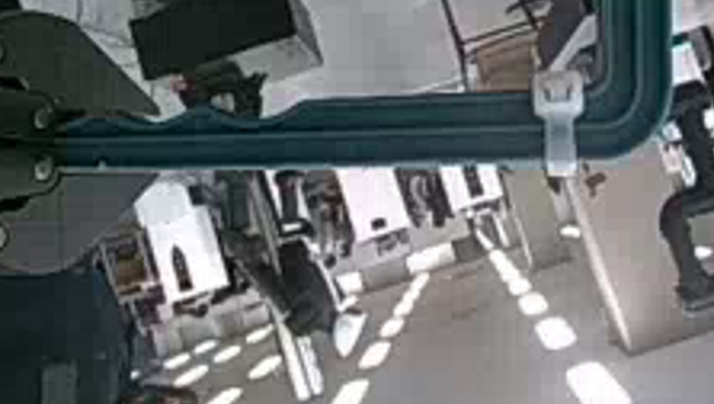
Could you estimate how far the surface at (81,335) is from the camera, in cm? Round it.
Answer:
The surface at (81,335) sits about 101cm away.
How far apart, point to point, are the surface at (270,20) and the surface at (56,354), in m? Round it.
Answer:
roughly 1.67m
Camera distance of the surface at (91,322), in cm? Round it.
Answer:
Close to 103cm.
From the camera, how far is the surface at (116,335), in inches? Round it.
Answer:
Its depth is about 42in.
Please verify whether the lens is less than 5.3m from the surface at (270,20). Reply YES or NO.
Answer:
YES
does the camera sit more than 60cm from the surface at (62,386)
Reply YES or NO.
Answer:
YES
